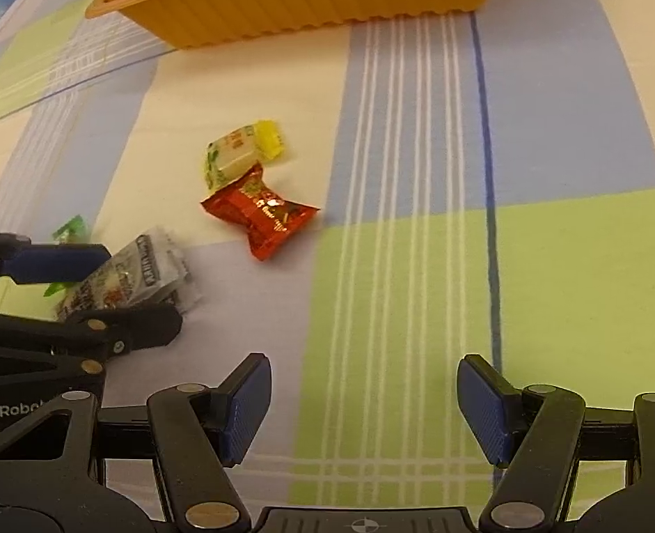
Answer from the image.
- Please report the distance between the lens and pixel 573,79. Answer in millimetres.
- 220 millimetres, roughly.
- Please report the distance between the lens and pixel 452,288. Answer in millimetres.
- 195 millimetres, roughly.
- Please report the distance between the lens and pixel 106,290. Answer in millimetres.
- 228 millimetres, roughly.
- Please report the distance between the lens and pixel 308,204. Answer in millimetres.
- 239 millimetres, roughly.
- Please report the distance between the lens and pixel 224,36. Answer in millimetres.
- 318 millimetres, roughly.
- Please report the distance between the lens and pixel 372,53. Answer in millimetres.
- 275 millimetres, roughly.
